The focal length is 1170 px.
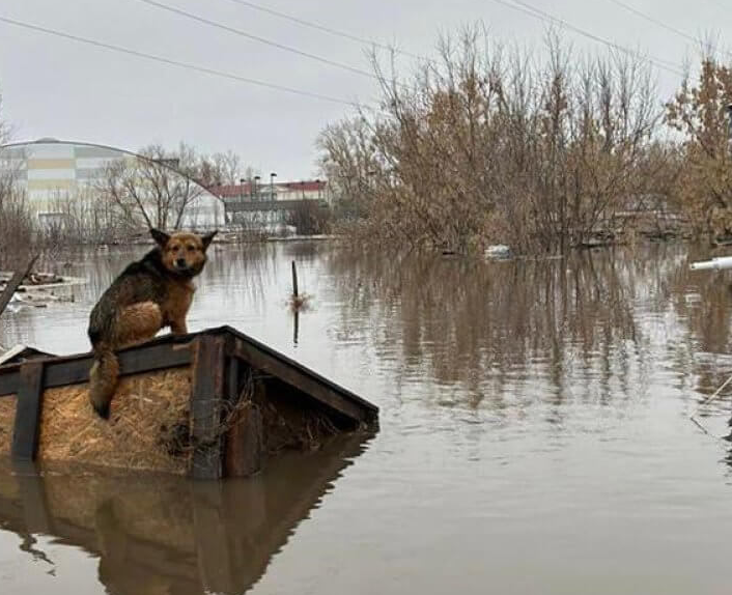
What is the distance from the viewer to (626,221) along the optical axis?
63.3 meters

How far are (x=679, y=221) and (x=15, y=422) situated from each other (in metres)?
62.9

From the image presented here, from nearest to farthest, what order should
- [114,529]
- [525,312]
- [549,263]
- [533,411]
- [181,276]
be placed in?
[114,529]
[181,276]
[533,411]
[525,312]
[549,263]

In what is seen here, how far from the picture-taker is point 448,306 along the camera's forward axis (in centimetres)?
2770

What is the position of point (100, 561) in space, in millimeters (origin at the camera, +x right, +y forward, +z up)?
(-1778, 7609, -1765)

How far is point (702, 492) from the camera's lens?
9.07 m

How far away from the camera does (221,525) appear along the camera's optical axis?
844 cm

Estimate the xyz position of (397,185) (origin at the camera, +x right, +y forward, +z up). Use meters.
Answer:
(1.72, 65.71, 6.22)

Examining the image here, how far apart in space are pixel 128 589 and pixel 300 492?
2.55 m

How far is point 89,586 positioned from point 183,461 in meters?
2.82

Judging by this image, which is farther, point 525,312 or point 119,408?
point 525,312

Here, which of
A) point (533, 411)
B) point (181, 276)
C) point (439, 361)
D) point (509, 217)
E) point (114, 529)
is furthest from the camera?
point (509, 217)

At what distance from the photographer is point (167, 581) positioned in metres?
7.17

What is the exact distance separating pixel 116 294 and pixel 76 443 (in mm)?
1533

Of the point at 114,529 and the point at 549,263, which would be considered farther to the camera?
the point at 549,263

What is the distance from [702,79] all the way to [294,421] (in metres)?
45.6

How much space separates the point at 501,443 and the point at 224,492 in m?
3.08

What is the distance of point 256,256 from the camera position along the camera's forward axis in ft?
229

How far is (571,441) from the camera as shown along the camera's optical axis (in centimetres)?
1122

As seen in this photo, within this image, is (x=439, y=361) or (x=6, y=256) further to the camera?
(x=6, y=256)

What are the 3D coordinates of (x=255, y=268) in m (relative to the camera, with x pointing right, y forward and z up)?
(-5.05, 53.26, 1.30)

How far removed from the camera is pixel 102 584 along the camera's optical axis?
7095mm

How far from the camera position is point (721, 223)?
5190cm
